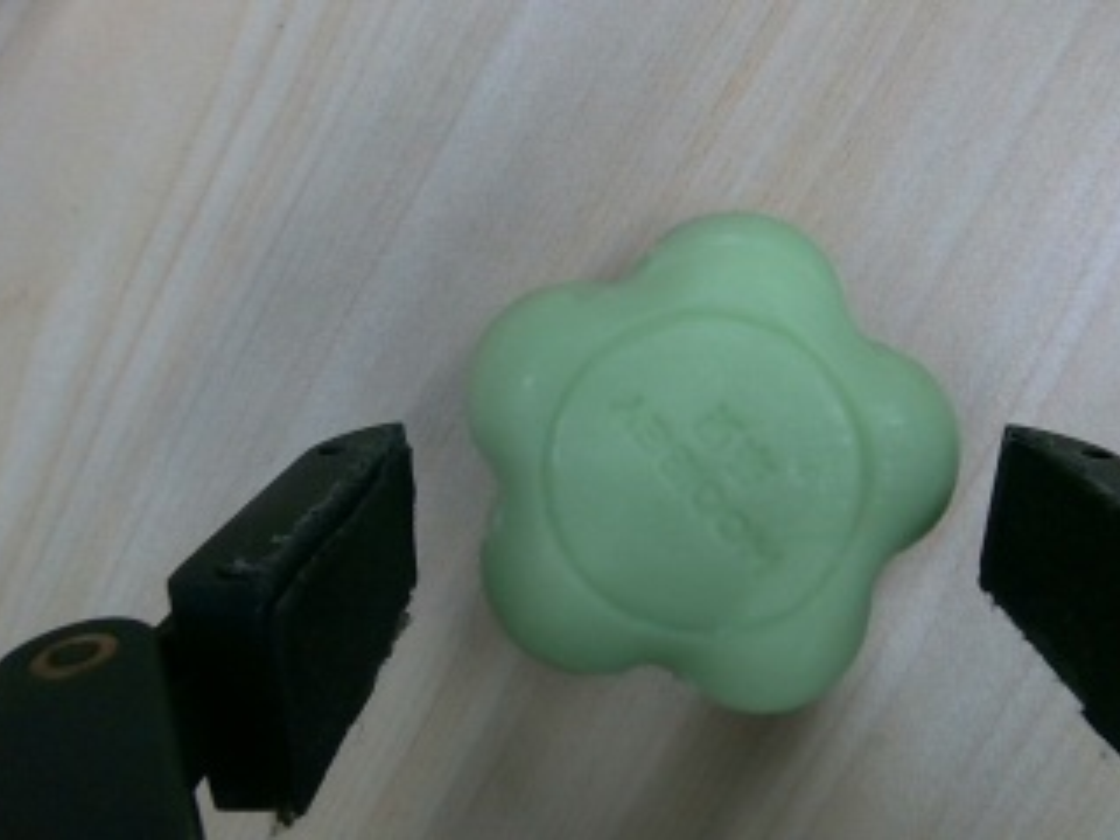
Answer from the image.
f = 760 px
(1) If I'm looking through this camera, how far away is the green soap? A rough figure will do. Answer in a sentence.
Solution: It's roughly 9cm from the lens.
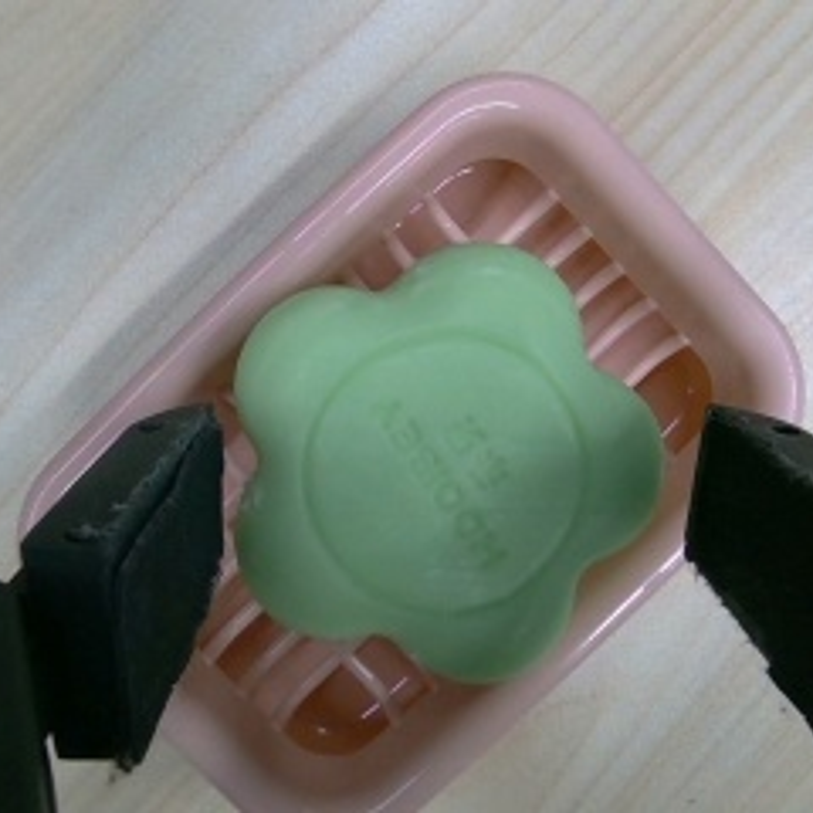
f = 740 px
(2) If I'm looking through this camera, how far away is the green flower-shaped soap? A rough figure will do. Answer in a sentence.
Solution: It's roughly 10cm from the lens.
